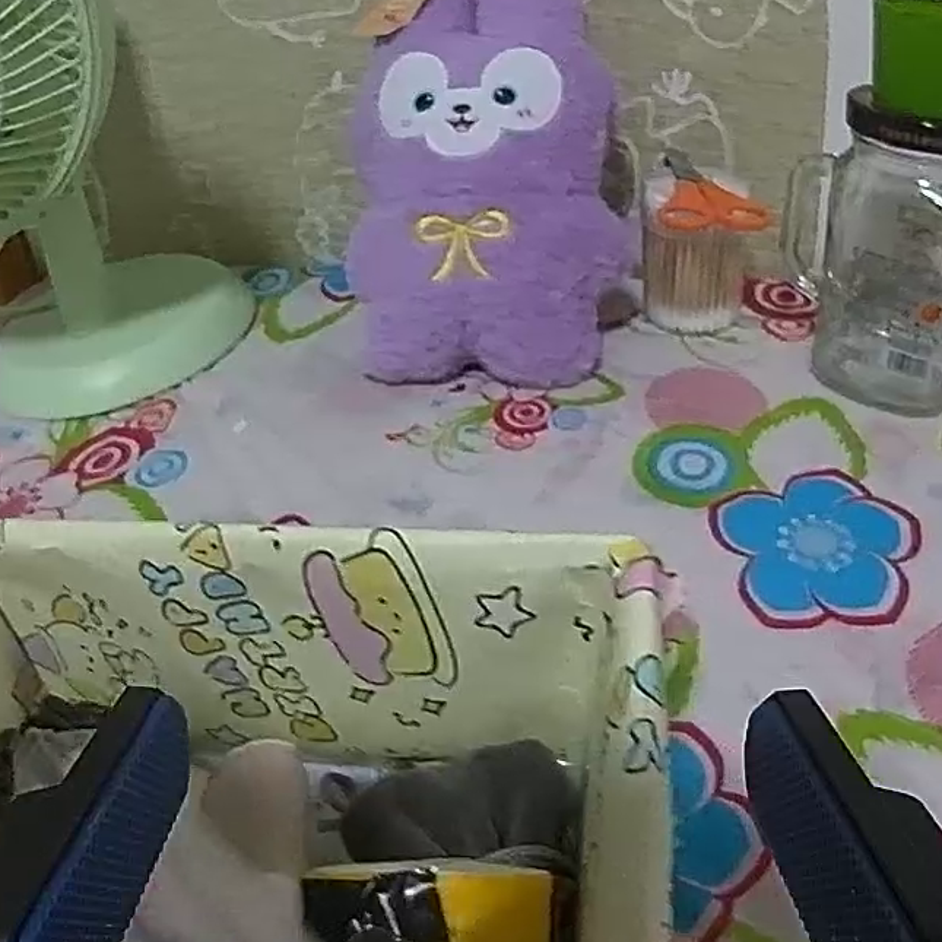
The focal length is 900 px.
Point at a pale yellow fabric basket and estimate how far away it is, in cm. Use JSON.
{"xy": [354, 643], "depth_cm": 21.8}
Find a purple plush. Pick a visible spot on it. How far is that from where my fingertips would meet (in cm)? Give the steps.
Where the fingertips would meet: at (472, 716), depth ≈ 12.9 cm
Purple plush: at (491, 247), depth ≈ 40.4 cm
Forward = object depth - fingertip depth = 40.4 - 12.9 = 27.5 cm
Right of the fingertips ≈ 1.1 cm
Down from the fingertips ≈ -13.8 cm
Straight-line distance = √(forward² + right² + down²) = √(27.5² + 1.1² + (-13.8)²) = 30.8 cm
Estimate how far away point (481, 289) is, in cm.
41.0
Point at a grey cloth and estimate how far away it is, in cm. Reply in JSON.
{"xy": [508, 802], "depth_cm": 20.4}
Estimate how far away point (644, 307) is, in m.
0.474
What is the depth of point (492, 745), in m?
0.229
